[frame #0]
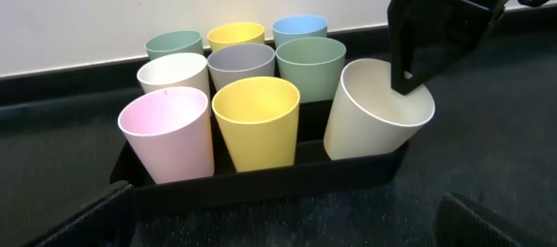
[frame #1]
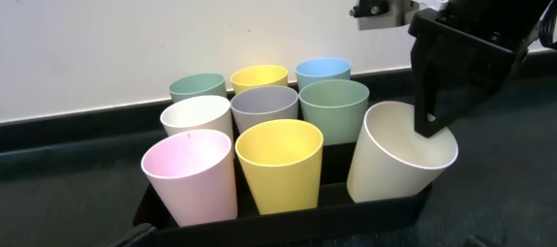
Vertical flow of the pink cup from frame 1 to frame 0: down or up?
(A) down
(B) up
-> (B)
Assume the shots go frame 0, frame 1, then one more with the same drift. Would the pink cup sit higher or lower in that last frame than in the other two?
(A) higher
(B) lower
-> (B)
